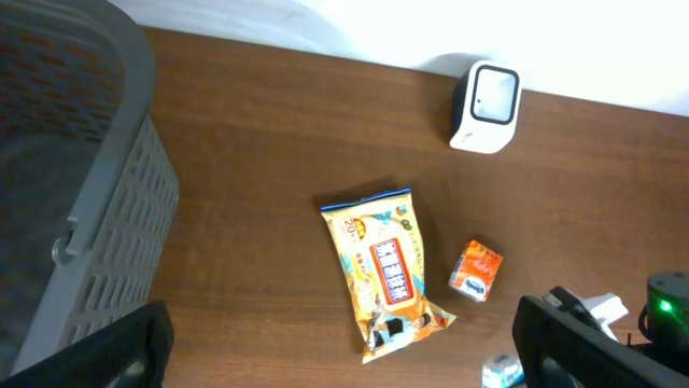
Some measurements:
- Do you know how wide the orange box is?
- 2.3 inches
